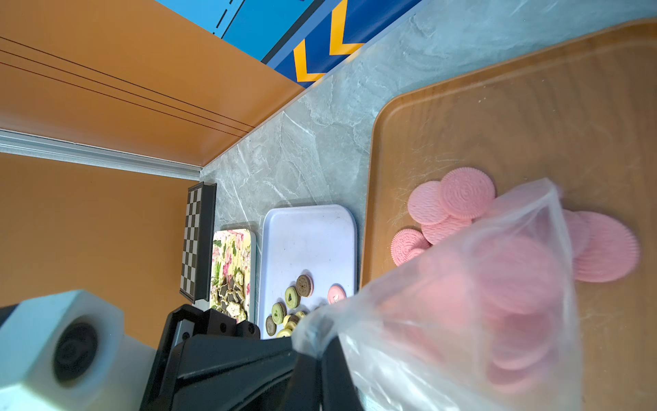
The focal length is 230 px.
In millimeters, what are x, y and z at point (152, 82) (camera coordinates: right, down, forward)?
(-309, -202, 421)

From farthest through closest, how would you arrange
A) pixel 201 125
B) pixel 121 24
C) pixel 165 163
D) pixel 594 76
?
pixel 165 163 > pixel 201 125 > pixel 121 24 > pixel 594 76

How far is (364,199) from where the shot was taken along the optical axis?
301 mm

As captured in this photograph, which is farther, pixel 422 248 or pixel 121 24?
pixel 121 24

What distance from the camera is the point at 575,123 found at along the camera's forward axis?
0.17 metres

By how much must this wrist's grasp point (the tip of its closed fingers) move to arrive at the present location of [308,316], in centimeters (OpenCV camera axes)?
(-0.6, -0.5, 0.1)

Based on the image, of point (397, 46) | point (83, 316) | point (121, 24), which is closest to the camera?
point (83, 316)

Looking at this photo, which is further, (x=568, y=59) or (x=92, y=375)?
(x=568, y=59)

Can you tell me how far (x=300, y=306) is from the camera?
366 mm

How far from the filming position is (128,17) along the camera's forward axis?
0.987 feet

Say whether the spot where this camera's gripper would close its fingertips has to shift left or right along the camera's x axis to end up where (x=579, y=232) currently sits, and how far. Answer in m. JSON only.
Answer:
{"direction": "right", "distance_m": 0.173}

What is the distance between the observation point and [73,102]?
47.3 centimetres

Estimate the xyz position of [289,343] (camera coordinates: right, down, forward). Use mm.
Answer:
(-18, 75, 130)

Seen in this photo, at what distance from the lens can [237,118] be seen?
21.75 inches

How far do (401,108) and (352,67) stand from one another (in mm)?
118

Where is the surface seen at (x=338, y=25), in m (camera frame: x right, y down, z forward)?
(0.025, -0.228, 0.323)

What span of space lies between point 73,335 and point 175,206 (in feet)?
2.77

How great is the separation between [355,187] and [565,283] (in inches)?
8.21

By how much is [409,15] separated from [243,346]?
1.172ft

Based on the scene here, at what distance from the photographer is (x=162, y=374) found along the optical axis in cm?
13.6

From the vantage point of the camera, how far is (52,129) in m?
0.57

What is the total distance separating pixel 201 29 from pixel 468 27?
333 millimetres

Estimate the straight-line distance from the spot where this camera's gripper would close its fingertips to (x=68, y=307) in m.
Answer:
0.10

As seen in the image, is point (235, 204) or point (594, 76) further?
point (235, 204)

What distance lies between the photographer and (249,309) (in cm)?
45.6

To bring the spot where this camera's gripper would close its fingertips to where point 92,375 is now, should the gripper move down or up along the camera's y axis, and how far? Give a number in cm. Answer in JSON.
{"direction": "down", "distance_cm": 1.8}

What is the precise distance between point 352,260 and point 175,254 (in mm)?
750
